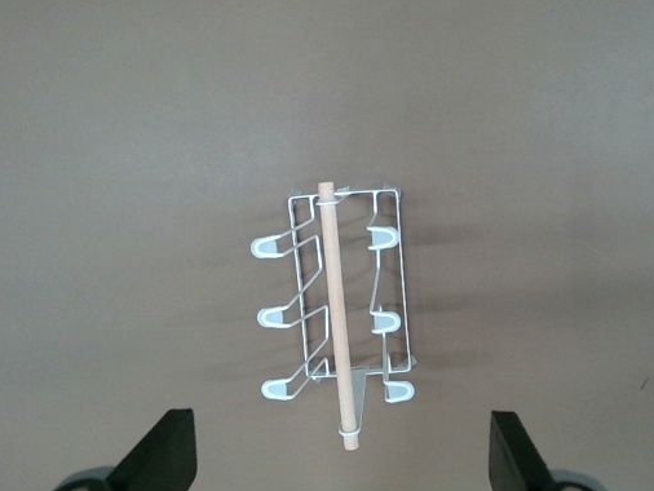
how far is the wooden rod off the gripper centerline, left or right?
left 3.2 cm
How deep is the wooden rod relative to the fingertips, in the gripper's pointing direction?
28.0 cm
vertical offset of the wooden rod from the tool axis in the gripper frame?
up 9.4 cm
